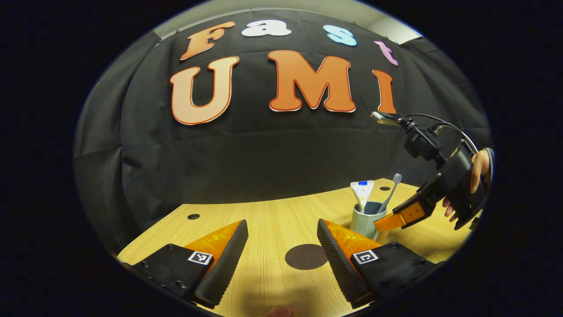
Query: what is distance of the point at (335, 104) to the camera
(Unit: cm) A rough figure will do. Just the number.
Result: 51
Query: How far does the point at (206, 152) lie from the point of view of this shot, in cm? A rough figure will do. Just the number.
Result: 49
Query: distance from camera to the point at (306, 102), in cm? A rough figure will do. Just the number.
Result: 49
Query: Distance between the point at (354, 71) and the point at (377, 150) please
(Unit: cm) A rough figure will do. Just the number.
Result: 47
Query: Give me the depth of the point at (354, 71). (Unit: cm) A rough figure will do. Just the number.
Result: 48
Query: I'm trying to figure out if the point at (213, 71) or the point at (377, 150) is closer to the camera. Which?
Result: point at (213, 71)
